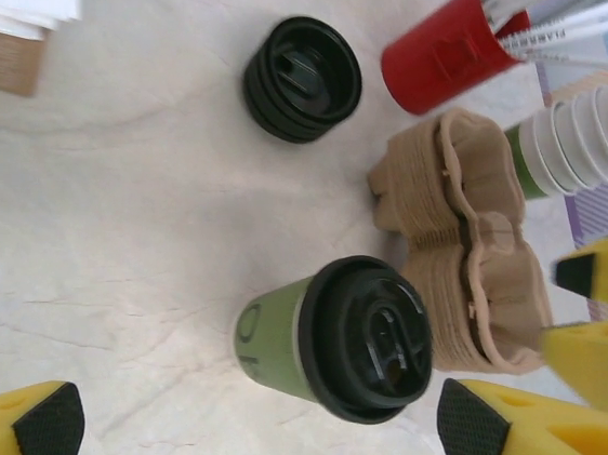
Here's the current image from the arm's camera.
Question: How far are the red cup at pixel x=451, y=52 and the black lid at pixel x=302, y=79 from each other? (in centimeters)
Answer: 17.2 cm or so.

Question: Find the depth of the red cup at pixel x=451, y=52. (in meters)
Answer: Looks like 0.404 m.

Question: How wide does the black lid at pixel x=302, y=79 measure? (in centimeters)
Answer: Close to 8.5 cm.

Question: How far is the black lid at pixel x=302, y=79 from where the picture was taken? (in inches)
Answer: Estimated at 13.4 in.

